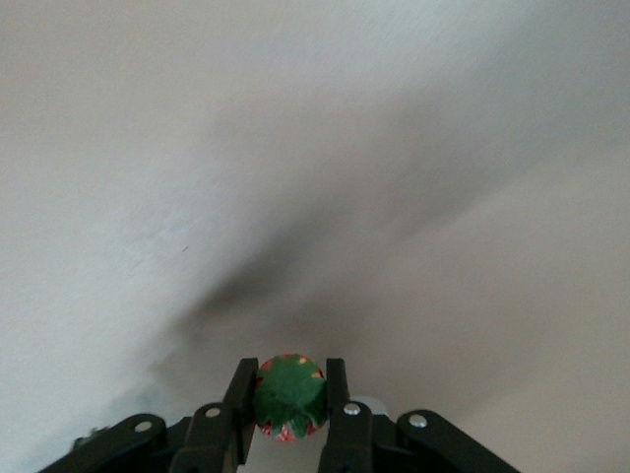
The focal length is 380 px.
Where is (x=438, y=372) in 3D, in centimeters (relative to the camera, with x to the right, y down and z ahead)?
(9.0, 10.0, 28.3)

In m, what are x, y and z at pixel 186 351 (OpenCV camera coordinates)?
(-0.103, 0.089, 0.298)

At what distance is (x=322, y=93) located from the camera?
0.21 metres

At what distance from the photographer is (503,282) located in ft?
0.81

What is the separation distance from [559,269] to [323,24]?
20.5 cm

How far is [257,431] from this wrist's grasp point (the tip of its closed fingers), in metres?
0.19

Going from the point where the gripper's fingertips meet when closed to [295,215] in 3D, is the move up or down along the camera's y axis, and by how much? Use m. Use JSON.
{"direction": "up", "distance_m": 0.074}

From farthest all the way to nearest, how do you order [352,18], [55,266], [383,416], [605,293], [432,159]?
[55,266], [605,293], [432,159], [352,18], [383,416]

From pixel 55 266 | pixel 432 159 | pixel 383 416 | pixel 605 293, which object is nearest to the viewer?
pixel 383 416

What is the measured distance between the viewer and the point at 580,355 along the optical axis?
26.4cm

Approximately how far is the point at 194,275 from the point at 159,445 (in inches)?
6.77

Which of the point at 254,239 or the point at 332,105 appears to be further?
the point at 254,239

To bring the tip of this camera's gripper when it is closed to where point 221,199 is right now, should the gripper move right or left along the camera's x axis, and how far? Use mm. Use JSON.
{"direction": "left", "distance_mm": 51}

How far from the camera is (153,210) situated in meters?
0.25

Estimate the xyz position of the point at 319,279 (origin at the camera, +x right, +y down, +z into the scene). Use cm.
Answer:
(0.1, 2.8, 26.1)

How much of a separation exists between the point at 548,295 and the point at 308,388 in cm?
19.2

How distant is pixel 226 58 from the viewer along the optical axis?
21.1 centimetres

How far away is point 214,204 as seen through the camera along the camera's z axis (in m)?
0.25

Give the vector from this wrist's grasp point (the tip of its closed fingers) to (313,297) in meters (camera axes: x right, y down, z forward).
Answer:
(0.008, -0.018, 0.103)

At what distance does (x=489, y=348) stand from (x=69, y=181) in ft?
1.02

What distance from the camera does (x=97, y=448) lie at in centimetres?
9.8

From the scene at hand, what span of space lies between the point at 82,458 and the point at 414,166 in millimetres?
200

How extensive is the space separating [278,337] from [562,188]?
0.690ft

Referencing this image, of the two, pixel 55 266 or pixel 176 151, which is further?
pixel 55 266

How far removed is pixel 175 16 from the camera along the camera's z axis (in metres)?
0.20

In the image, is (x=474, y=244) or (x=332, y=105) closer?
(x=332, y=105)

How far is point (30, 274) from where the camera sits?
0.28 metres
